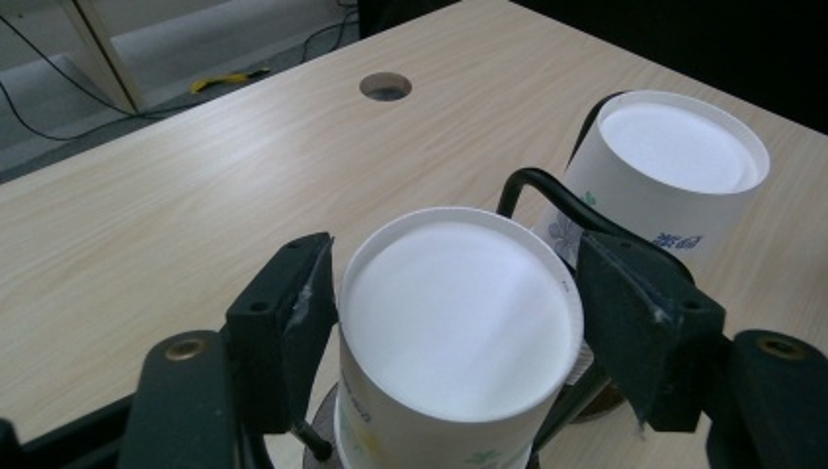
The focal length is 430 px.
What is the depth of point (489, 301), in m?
0.087
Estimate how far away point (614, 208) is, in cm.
13.7
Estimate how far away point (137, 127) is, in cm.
131.0
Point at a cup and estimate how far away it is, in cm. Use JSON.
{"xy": [461, 317], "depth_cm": 8.5}
